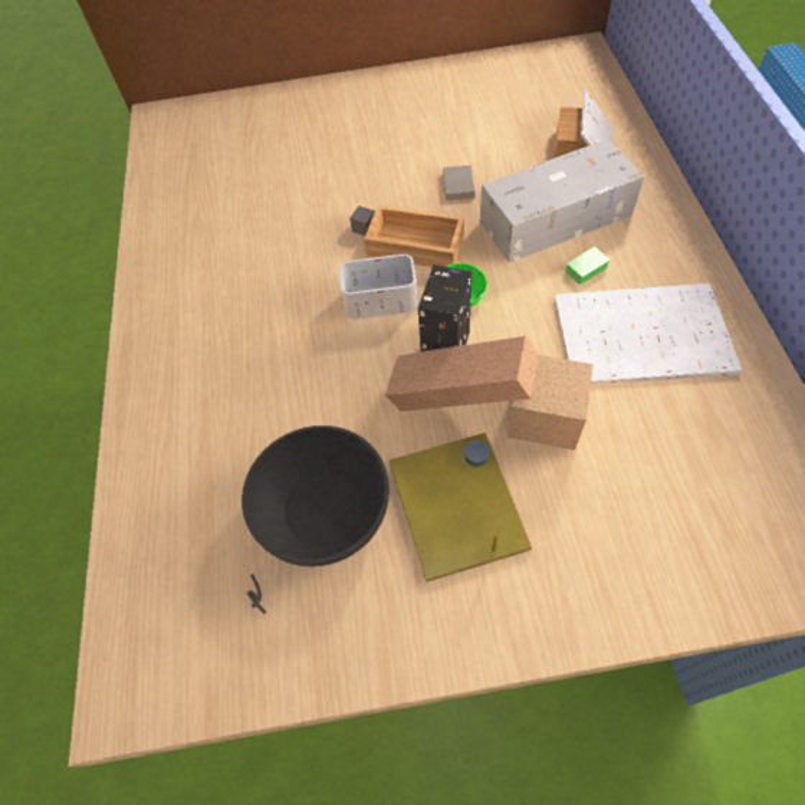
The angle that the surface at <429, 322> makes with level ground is 90°.
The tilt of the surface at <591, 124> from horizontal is 49°.
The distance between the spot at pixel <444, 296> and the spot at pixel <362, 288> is 22.8 centimeters.
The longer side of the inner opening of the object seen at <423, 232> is 12.9 centimeters.
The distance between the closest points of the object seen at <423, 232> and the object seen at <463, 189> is 7.2 centimeters.
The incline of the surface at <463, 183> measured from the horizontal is 0°.
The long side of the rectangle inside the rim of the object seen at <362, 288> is 10.5 centimeters.
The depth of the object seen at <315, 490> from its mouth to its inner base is 5.9 centimeters.
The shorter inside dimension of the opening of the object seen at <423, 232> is 6.5 centimeters.
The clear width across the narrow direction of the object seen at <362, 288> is 5.9 centimeters.
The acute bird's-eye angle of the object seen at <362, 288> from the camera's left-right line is 6°.
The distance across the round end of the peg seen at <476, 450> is 3.2 centimeters.
